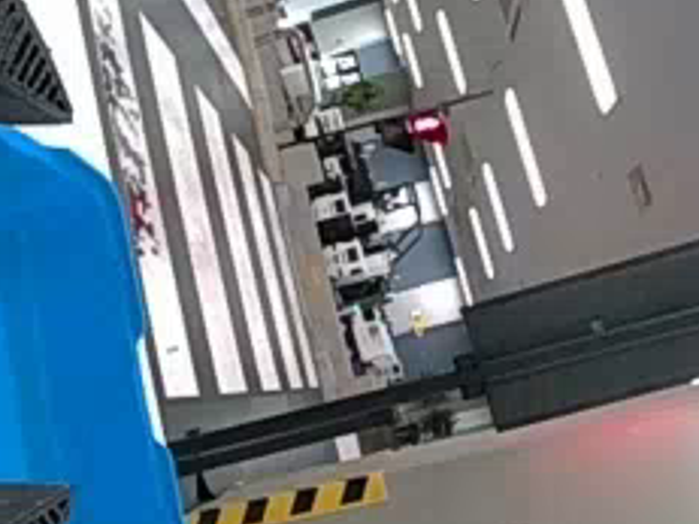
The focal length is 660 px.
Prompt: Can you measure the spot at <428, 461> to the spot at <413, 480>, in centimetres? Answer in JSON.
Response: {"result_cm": 9}

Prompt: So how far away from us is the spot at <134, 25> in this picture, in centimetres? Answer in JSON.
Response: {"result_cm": 354}

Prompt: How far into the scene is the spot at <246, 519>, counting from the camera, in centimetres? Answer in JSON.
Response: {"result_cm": 235}

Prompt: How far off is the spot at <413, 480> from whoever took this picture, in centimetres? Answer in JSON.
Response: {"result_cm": 231}

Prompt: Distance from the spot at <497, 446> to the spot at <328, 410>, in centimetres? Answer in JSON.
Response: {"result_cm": 92}

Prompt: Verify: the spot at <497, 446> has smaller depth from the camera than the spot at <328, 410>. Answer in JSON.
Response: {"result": false}

